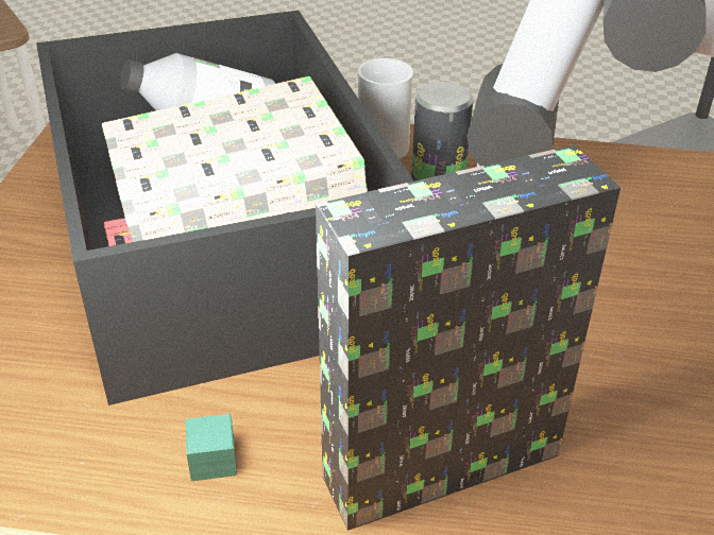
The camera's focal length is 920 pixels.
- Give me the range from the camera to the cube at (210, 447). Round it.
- Seen from the camera, the cube at (210, 447) lies at a depth of 77 centimetres.
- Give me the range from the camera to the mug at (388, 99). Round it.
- Seen from the camera, the mug at (388, 99) lies at a depth of 111 centimetres.
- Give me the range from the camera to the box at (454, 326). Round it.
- Seen from the camera, the box at (454, 326) lies at a depth of 64 centimetres.
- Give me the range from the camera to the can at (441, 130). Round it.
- Seen from the camera, the can at (441, 130) lies at a depth of 105 centimetres.
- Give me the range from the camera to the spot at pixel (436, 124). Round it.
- Seen from the camera, the spot at pixel (436, 124) lies at a depth of 104 centimetres.
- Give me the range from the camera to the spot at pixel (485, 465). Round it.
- Seen from the camera, the spot at pixel (485, 465) lies at a depth of 77 centimetres.
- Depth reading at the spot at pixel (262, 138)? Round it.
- In camera coordinates, the spot at pixel (262, 138) has a depth of 86 centimetres.
